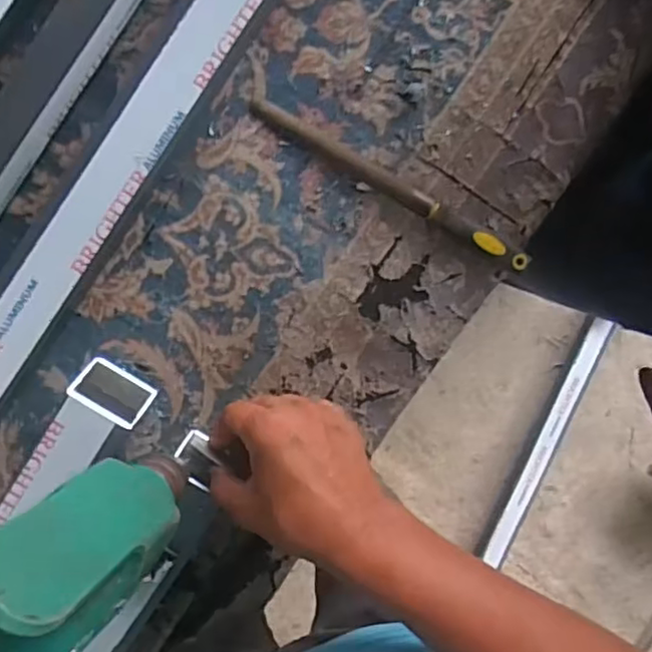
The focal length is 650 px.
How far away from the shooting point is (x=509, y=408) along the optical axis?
131.6cm

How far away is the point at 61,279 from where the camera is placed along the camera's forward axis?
449 mm

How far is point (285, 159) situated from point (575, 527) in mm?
1163

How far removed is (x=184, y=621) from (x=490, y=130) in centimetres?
43.9

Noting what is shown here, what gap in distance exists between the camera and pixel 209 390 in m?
0.488

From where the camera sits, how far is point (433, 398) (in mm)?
1309

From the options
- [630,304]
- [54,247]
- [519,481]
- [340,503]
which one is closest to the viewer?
[340,503]

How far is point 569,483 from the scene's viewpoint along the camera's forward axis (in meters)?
1.344

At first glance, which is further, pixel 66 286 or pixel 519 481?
pixel 519 481

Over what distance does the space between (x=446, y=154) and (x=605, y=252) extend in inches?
6.10

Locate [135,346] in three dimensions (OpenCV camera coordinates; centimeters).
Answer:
(-14.1, 1.5, 48.5)

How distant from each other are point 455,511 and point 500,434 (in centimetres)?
17.8

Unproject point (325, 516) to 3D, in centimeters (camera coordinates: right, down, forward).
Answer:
(0.0, 11.4, 39.1)

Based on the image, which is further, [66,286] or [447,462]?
[447,462]

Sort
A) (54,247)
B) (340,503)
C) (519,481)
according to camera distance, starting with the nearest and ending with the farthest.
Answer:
1. (340,503)
2. (54,247)
3. (519,481)

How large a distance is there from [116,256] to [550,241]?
36.4 cm

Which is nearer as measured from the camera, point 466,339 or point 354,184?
point 354,184

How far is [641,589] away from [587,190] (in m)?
1.129

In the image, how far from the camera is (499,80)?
487 mm

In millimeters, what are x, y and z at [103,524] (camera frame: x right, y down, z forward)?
(-102, 91, 298)

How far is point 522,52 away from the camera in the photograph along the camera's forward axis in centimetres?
48.5

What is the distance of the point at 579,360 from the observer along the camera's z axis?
1.289 meters

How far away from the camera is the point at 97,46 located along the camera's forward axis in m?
0.448
